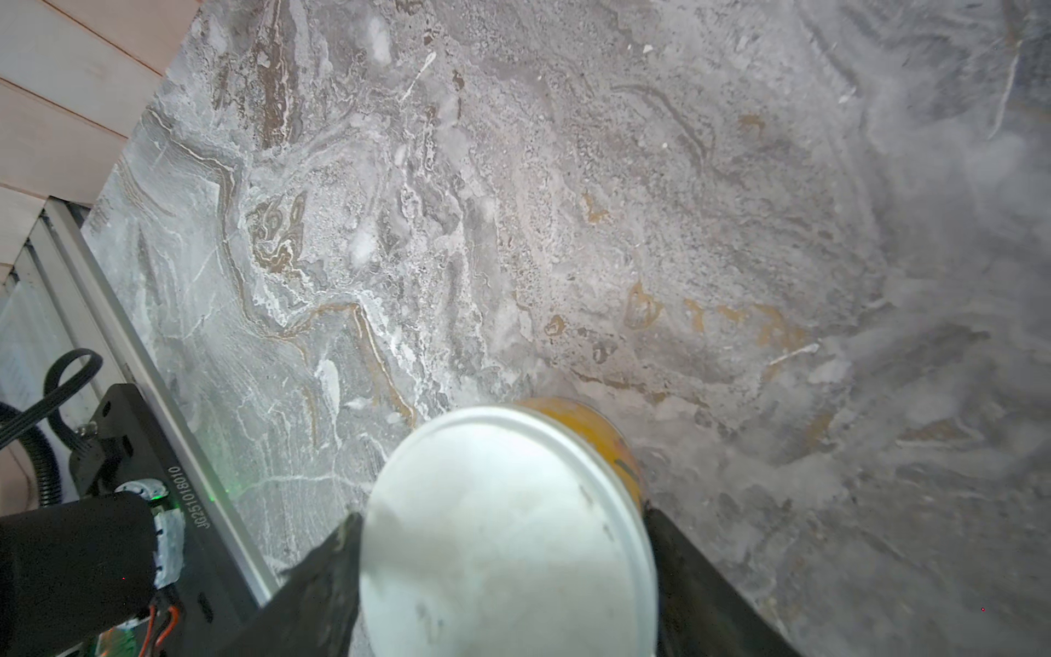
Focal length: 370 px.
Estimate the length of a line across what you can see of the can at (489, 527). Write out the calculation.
Actual span ≈ 6.0 cm
Endpoints: (363, 527), (644, 527)
Span in the image = 644 - 363 = 281 px
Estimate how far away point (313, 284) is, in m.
0.201
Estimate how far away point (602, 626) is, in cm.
6.5
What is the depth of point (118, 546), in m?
0.177
